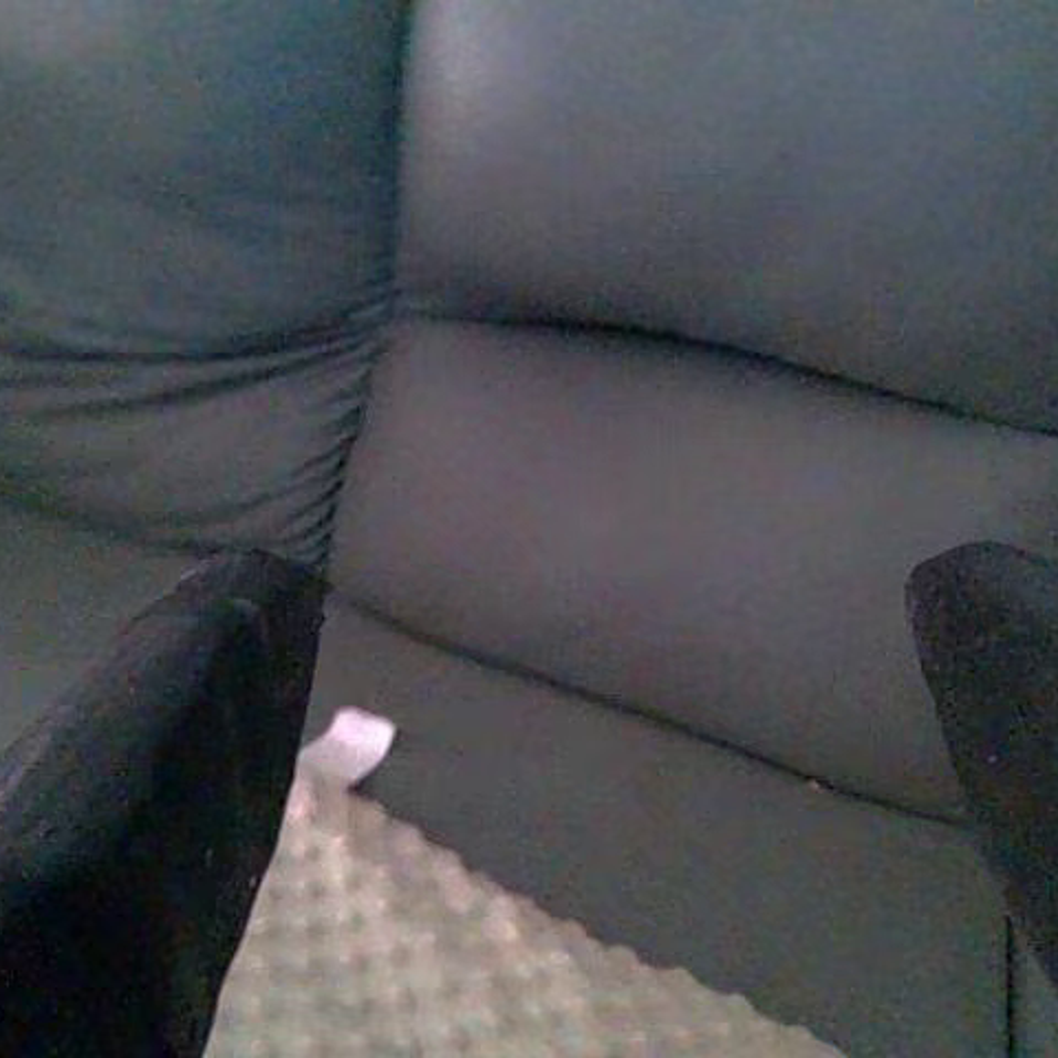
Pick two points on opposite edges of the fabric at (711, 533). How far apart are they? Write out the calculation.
Real size ≈ 25.6 cm
Edges: (660, 715), (759, 363)
Apparent size = sqrt((759 - 660)^2 + (715 - 363)^2) = 366 px
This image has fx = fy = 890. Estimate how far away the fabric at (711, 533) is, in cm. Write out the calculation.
Distance from the camera = focal length * real size / apparent size = 890 * 25.6 / 366 = 62.3 cm
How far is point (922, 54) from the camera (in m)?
0.504
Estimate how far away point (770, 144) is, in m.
0.545
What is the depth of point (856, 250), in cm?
55.0
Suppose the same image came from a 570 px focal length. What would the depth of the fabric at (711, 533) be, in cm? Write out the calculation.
Distance from the camera = focal length * real size / apparent size = 570 * 25.6 / 366 = 39.9 cm
